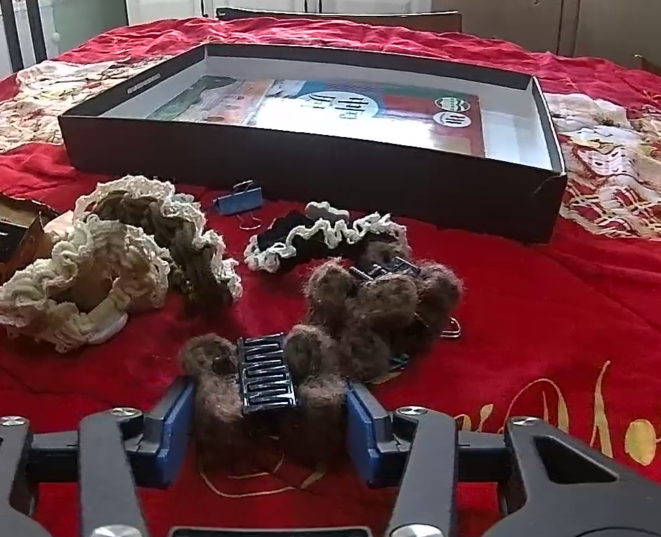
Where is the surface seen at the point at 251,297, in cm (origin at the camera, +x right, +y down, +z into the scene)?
(-3.3, 1.2, 21.6)

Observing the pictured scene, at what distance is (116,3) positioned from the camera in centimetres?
206.1

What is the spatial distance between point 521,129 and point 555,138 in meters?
0.102

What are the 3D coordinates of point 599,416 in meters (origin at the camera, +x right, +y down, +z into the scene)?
(0.102, 0.055, 0.168)

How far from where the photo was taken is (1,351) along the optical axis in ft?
0.600

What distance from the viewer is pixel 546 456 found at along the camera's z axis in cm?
8.3

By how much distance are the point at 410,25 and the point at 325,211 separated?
723 mm

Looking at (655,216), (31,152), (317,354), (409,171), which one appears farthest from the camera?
(31,152)

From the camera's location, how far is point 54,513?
0.124 metres

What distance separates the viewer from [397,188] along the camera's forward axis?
0.267 meters

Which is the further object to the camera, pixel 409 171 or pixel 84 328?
pixel 409 171

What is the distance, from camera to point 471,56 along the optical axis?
596 millimetres

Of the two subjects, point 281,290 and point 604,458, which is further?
point 281,290

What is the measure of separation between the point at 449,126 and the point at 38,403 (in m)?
0.331

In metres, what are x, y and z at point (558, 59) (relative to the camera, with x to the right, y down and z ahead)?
(0.316, -0.279, 0.609)

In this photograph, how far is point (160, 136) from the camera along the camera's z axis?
0.292 m

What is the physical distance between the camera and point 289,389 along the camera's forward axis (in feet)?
0.423

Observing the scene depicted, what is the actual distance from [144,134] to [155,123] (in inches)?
0.49

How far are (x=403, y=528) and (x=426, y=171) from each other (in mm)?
216

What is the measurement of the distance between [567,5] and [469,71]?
1.158m

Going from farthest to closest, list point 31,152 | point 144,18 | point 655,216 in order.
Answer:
point 144,18 > point 31,152 > point 655,216

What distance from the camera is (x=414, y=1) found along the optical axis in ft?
5.540

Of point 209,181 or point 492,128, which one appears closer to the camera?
point 209,181
